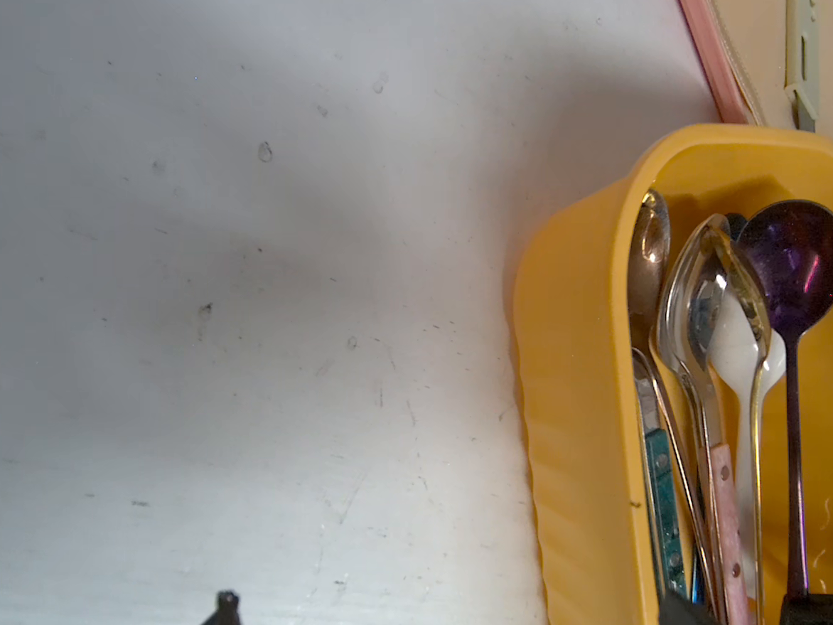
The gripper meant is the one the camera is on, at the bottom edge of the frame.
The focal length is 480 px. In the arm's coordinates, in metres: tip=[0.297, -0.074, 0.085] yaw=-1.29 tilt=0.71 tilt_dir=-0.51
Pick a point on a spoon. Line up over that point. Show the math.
Spoon: pixel (791, 242)
Where the gripper would land: (336, 515)
Error right in the image ≈ 0.164 m
Error up in the image ≈ 0.090 m
Image right, in the arm's axes = (cos(yaw), sin(yaw)) = (cos(-1.29), sin(-1.29)) = (0.277, -0.961)
Image up, in the arm's axes = (-sin(yaw), cos(yaw)) = (0.961, 0.277)
Move = error right · image right + error up · image up = 0.164 · (0.277, -0.961) + 0.090 · (0.961, 0.277) = (0.132, -0.133) m
Target = tip + move = (0.297, -0.074) + (0.132, -0.133) = (0.429, -0.207) m
Distance to move = √(0.132² + (-0.133)²) = 0.187 m
Lined up already (within 0.02 m)? 0.187 ≥ 0.02, so no
